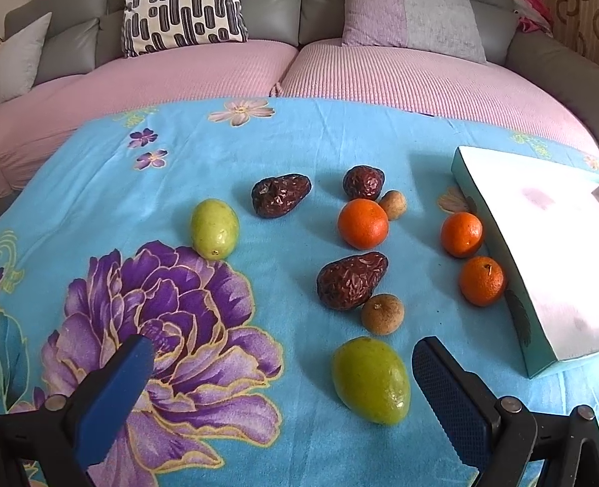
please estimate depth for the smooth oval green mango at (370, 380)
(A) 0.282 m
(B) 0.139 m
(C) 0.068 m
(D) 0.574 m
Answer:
B
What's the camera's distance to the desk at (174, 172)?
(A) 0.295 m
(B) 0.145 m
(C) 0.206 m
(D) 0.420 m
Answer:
A
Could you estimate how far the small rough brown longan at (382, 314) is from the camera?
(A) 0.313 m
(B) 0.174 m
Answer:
B
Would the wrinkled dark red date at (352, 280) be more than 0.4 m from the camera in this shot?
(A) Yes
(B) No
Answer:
B
